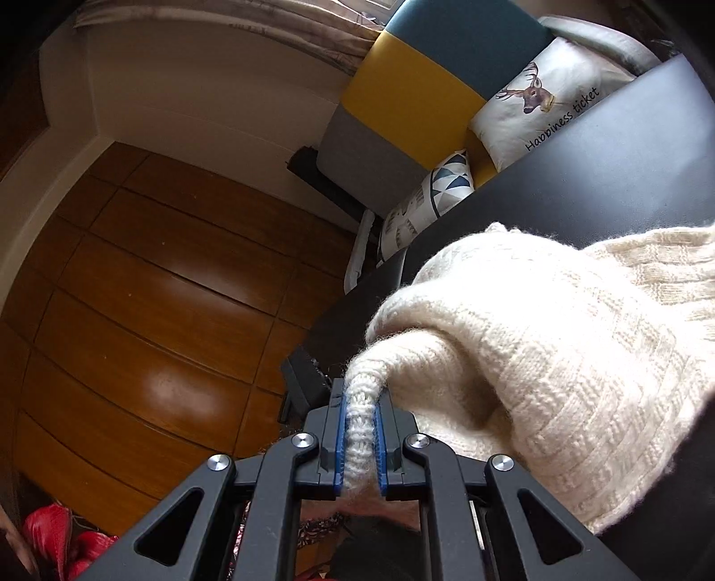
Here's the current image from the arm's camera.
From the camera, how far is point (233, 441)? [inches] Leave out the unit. 46.2
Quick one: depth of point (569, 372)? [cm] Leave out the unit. 8.1
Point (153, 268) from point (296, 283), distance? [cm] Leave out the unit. 88.7
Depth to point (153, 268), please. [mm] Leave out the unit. 1221
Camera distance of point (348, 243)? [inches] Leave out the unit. 74.1
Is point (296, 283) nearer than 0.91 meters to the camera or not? No.
